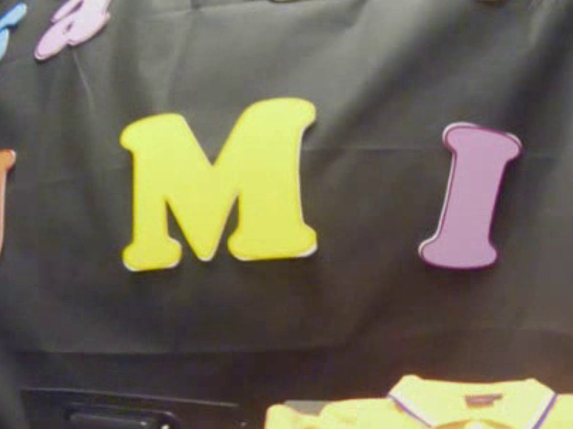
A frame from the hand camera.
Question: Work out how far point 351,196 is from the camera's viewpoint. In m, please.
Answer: Around 0.757 metres.

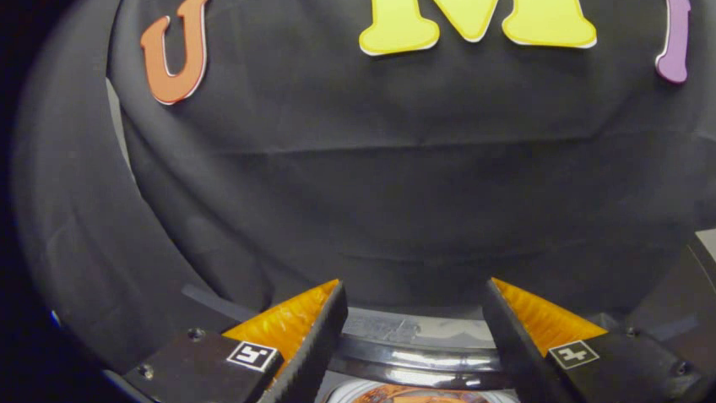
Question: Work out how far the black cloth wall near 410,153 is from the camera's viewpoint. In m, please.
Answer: Around 0.439 metres.

